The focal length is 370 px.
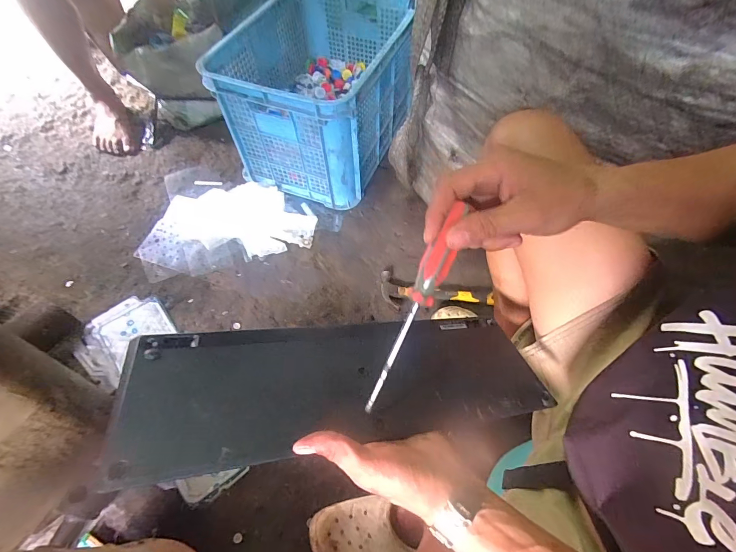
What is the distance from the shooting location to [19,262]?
2.840 ft

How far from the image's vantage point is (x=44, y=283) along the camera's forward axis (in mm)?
843

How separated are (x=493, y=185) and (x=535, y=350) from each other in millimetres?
309

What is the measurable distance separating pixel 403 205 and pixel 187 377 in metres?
0.768

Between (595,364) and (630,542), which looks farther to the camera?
(595,364)

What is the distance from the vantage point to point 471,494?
0.290 metres

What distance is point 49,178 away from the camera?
101.1 centimetres

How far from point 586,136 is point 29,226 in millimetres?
1172

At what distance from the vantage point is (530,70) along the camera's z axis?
514mm

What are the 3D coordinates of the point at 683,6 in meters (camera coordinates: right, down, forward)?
(0.318, -0.270, 0.367)

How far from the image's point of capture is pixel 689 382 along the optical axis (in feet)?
0.856

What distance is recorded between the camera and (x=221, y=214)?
972 millimetres

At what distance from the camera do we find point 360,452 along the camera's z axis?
28.5 centimetres

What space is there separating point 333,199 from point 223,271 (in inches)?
12.74

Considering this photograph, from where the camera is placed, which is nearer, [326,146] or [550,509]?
[550,509]

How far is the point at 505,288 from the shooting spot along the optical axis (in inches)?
21.60

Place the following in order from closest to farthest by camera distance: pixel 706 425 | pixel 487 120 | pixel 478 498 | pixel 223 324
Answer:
pixel 706 425 → pixel 478 498 → pixel 487 120 → pixel 223 324

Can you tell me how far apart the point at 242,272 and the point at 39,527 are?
55.4 cm

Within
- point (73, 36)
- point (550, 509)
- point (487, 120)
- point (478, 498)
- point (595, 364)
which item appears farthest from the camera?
point (73, 36)

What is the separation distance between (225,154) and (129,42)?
1.221 ft

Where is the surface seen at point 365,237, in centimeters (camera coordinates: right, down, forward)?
(-0.4, -9.6, 94.4)

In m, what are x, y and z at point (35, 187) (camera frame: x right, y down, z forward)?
(-0.834, -0.220, 0.988)

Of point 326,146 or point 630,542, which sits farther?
point 326,146
